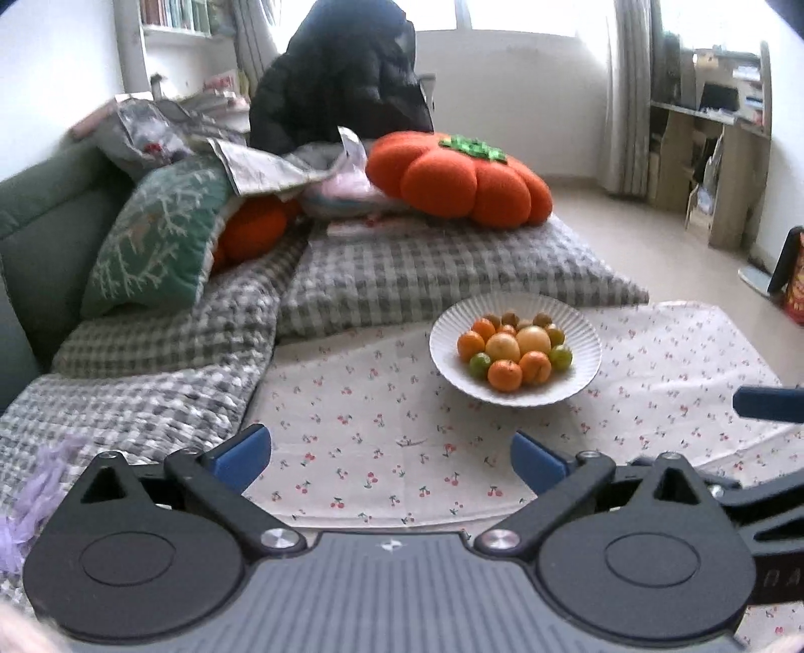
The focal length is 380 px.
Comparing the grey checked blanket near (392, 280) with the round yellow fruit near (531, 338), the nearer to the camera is the round yellow fruit.
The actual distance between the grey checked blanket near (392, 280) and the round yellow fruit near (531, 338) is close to 9 inches.
